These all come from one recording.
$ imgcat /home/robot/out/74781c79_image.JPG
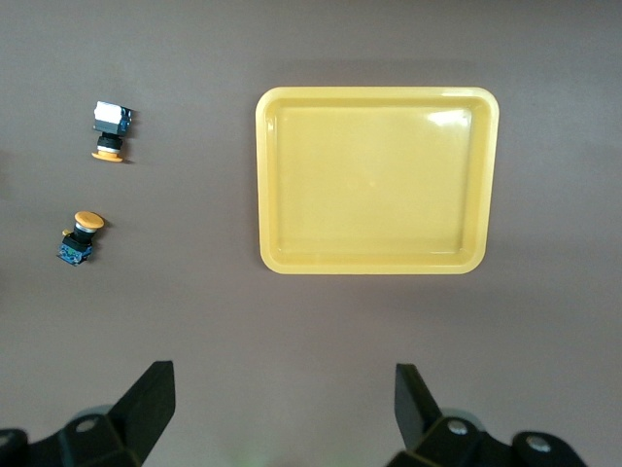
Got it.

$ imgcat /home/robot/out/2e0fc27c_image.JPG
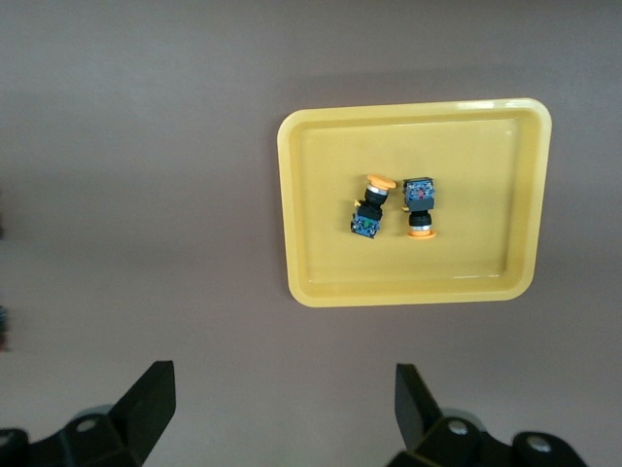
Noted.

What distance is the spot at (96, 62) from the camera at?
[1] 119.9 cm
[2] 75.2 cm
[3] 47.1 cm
[3]
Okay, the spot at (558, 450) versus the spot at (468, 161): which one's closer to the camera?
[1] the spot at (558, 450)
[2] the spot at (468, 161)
[1]
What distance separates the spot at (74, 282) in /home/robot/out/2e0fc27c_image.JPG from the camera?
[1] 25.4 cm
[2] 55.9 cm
[2]
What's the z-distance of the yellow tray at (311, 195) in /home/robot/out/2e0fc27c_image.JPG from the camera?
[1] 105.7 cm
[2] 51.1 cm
[2]
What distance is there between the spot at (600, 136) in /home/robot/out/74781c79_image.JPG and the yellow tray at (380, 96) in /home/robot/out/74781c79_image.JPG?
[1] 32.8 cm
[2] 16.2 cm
[1]
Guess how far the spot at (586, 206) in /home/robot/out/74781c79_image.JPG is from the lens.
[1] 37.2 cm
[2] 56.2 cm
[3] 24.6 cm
[2]
